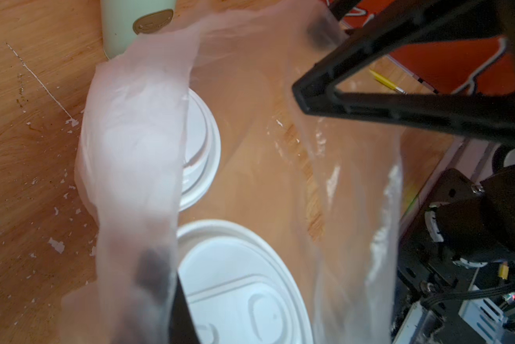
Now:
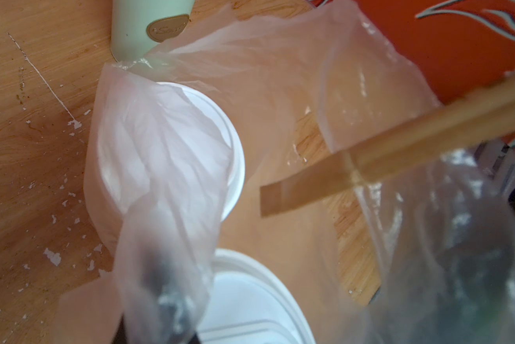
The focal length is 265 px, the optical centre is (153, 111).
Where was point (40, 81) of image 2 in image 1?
[38, 85]
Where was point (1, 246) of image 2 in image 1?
[8, 238]
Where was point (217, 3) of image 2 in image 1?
out of view
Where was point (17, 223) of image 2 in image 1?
[22, 216]
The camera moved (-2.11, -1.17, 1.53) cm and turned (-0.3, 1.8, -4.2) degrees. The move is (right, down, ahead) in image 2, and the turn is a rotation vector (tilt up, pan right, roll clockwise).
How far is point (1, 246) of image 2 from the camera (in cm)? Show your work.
Same point in image 1: (8, 238)
Lens distortion: small, but non-square pixels can throw off triangulation
Estimated depth ≈ 26.0 cm
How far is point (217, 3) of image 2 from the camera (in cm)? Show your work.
Same point in image 1: out of view, so can't triangulate
Estimated depth ≈ 51.1 cm
